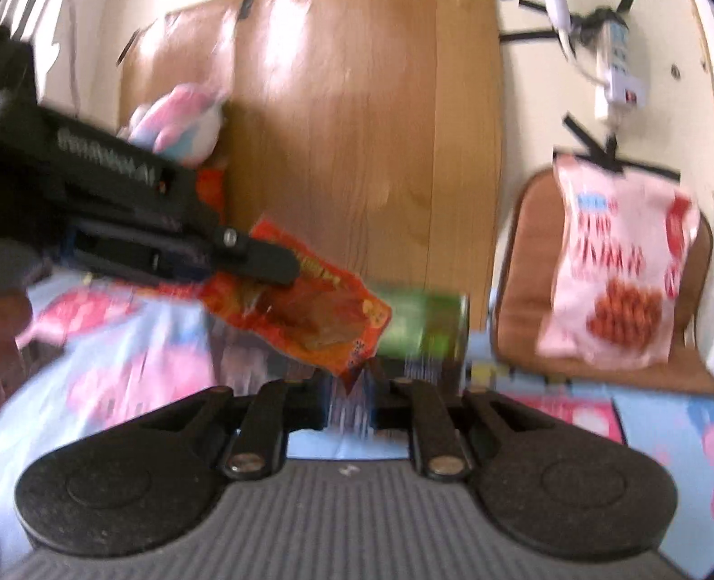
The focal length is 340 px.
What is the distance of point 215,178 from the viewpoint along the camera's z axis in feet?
1.711

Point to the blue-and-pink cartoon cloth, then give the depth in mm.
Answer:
[128, 358], 298 mm

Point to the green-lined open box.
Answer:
(419,325)

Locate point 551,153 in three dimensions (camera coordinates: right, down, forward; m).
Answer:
(0.241, -0.168, 0.345)

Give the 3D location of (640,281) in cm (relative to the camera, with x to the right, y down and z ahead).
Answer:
(28.2, -0.9, 24.9)

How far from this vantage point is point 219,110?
496 mm

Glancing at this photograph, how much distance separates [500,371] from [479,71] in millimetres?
351

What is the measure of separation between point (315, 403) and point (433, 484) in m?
0.046

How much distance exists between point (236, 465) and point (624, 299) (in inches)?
13.98

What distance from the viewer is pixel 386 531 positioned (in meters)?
0.041

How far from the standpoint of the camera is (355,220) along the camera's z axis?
0.468m

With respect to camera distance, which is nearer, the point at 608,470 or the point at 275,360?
the point at 608,470

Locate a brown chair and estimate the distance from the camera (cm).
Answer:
(523, 284), 38.8 cm

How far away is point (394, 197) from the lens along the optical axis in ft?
1.430

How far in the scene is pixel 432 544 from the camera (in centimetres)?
3.8

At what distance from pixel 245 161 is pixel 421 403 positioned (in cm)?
53.8

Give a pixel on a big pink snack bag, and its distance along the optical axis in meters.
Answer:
(618, 275), 0.261 meters

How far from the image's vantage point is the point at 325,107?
1.435ft

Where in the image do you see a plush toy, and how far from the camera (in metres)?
(178, 121), 0.439 metres

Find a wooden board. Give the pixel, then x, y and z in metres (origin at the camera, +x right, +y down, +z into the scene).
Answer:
(355,130), at (-0.001, -0.219, 0.431)

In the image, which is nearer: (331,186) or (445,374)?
(445,374)

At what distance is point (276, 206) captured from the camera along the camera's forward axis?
516 mm

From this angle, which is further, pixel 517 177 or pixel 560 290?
pixel 517 177
